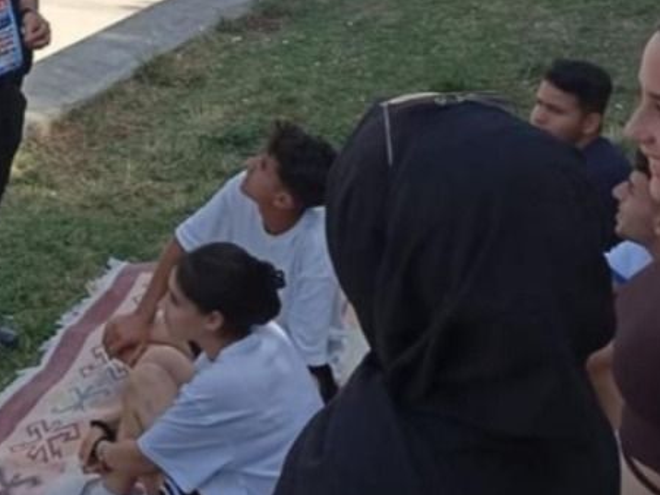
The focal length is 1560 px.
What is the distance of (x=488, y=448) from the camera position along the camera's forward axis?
1.65 m

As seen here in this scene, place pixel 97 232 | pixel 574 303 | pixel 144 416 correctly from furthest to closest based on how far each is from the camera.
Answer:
pixel 97 232, pixel 144 416, pixel 574 303

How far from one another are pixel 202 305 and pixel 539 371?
2050mm

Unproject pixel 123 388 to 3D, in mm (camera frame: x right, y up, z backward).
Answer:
(-575, -395, -4332)

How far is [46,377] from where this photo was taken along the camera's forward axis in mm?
4847

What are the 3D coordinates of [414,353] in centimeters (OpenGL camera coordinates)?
(8, -11, -161)

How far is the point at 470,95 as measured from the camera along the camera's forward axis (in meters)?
1.72

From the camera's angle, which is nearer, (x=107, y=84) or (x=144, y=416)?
(x=144, y=416)

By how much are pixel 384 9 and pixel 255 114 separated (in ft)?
8.03

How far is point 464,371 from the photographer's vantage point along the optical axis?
5.26 ft

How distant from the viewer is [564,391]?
5.33 feet

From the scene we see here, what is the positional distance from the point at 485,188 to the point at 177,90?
6424mm

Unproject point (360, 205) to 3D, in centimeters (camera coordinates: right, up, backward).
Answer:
(3, 4, -161)

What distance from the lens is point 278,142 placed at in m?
4.27

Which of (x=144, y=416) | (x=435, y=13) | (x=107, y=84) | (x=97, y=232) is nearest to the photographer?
(x=144, y=416)

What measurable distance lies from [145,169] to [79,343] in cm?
178

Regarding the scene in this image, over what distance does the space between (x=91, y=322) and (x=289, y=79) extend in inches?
119

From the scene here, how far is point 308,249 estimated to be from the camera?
4.35 m

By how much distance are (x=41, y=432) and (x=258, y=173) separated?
1008 mm

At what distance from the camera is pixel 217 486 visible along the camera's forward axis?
3541 mm

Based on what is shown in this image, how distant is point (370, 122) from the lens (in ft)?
5.44

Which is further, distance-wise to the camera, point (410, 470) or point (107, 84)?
point (107, 84)
